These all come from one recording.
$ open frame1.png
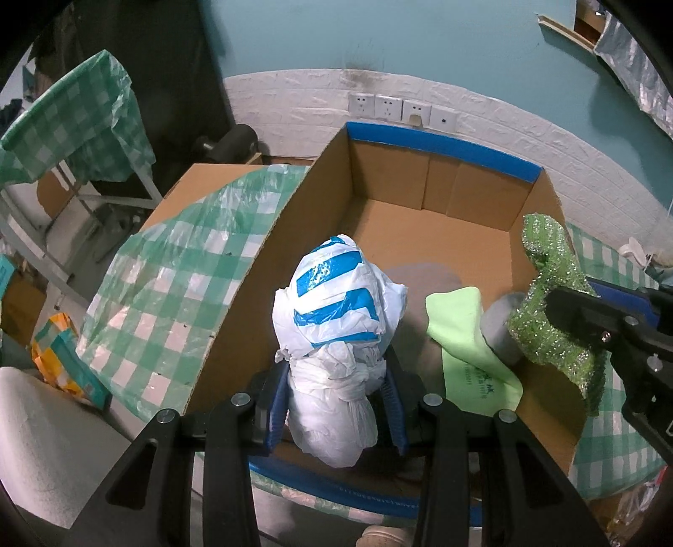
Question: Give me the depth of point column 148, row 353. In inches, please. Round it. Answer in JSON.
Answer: {"estimate_in": 10}

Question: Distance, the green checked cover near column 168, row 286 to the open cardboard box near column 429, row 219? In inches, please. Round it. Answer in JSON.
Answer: {"estimate_in": 14}

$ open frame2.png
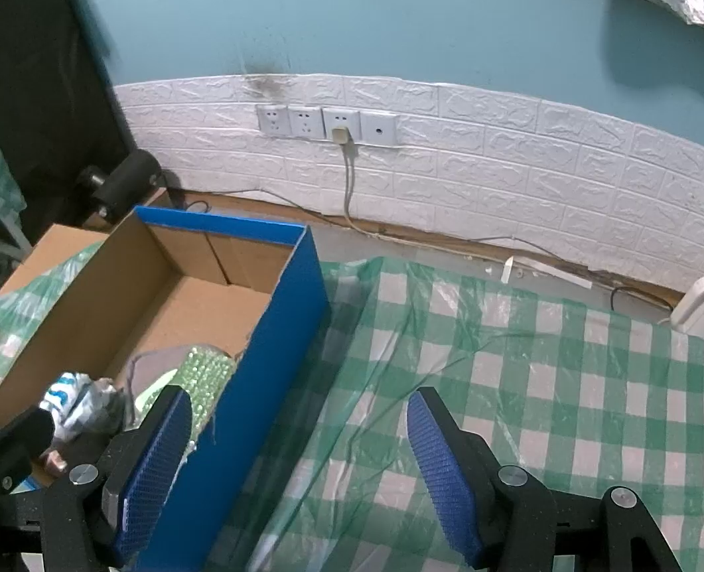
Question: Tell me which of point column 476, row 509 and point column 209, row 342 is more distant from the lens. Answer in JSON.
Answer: {"estimate": "point column 209, row 342"}

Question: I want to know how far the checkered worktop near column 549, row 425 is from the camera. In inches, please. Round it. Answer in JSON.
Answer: {"estimate_in": 14}

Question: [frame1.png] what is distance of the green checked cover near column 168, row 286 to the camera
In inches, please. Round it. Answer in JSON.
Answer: {"estimate_in": 11}

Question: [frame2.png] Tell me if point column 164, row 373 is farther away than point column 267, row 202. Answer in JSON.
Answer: {"estimate": false}

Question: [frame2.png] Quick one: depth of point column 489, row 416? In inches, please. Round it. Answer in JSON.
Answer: {"estimate_in": 14}

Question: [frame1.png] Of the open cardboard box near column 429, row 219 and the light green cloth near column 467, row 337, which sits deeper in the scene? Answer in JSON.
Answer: {"estimate": "open cardboard box"}

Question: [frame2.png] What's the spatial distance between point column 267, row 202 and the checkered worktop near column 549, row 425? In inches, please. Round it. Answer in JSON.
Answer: {"estimate_in": 38}

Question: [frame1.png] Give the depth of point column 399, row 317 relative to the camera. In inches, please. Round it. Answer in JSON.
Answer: {"estimate_in": 4}

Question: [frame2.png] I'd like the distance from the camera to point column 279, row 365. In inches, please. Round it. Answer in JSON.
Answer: {"estimate_in": 13}

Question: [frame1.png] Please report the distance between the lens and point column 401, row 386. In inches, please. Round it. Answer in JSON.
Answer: {"estimate_in": 3}

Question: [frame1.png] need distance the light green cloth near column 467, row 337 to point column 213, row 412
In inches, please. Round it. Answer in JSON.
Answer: {"estimate_in": 6}

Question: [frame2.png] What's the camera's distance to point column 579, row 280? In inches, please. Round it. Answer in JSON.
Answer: {"estimate_in": 35}

